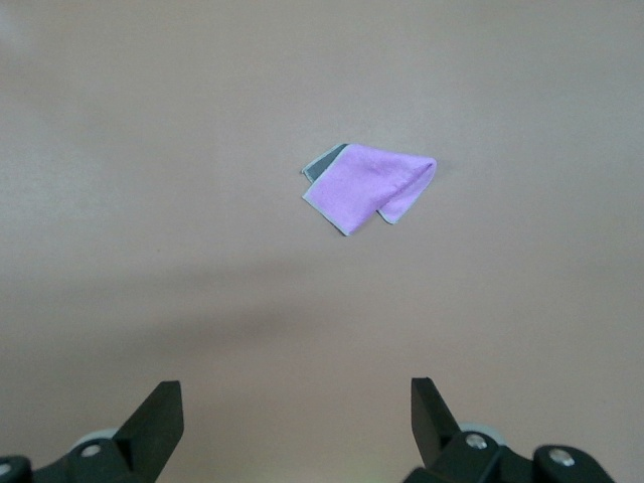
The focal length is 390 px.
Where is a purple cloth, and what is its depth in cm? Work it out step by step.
Location: (367, 180)
Endpoints: (313, 182), (414, 201)
Apparent span = sqrt((414 - 313)**2 + (201 - 182)**2) = 103 px
Physical span ~ 16.8 cm
Depth = focal length * physical span / apparent span = 390 * 16.8 / 103 = 63.6 cm
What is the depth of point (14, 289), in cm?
62.4
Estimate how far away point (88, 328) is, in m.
0.637
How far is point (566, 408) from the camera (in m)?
0.686
